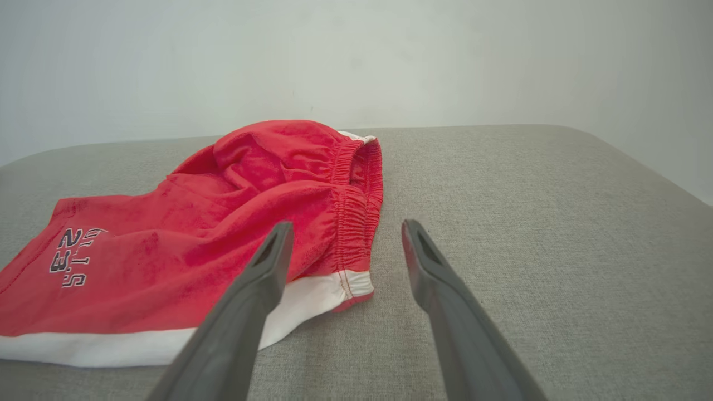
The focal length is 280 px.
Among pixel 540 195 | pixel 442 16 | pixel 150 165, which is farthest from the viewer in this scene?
pixel 442 16

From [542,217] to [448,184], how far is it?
0.088 meters

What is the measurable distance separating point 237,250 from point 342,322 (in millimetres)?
79

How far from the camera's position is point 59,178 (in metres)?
0.331

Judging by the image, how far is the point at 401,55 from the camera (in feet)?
1.765

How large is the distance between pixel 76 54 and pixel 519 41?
3.103 feet

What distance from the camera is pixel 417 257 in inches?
3.55

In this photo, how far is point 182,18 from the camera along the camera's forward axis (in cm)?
52.3

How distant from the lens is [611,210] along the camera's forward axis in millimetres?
238

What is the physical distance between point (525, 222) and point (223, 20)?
643 mm

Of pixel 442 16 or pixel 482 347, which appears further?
pixel 442 16

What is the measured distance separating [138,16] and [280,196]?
0.675 metres

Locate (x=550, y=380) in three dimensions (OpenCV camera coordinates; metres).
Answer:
(0.103, 0.085, 0.140)

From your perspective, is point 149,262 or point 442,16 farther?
point 442,16

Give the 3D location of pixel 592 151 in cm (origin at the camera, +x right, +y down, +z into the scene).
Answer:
(30.6, -9.2, 34.5)

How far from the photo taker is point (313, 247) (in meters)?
0.151

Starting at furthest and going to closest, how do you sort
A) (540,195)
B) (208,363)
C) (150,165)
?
(150,165) → (540,195) → (208,363)

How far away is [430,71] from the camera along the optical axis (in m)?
0.551

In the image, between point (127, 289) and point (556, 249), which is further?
point (556, 249)

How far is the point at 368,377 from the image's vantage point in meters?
0.149

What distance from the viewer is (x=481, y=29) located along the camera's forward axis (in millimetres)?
503

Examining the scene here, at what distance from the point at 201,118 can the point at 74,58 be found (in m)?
0.306

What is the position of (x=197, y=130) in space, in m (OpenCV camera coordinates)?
(-0.391, -0.224, 0.654)
